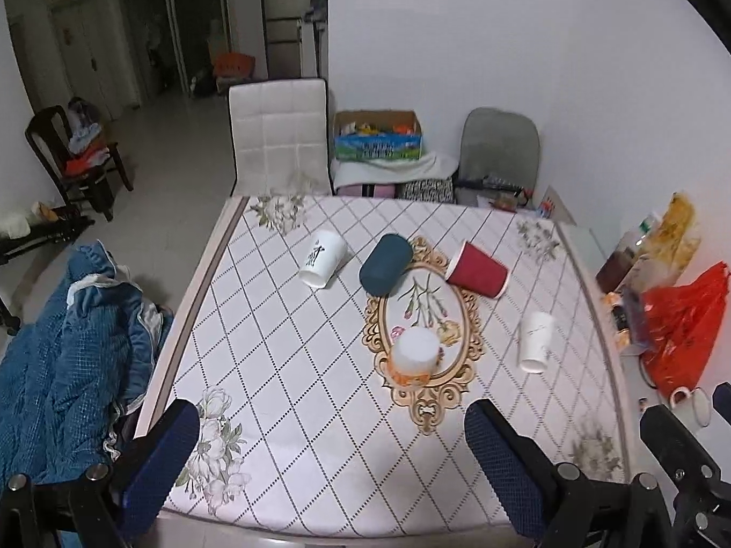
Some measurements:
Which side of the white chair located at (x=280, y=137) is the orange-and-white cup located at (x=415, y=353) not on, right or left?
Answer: Left
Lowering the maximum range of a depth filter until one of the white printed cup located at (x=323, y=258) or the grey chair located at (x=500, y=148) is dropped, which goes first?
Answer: The grey chair
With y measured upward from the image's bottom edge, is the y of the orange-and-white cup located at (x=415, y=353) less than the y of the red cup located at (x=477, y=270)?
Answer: Yes
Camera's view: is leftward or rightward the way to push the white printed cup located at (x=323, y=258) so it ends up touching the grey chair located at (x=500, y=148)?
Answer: Rightward
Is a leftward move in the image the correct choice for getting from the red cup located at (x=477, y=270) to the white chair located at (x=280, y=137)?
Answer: Yes
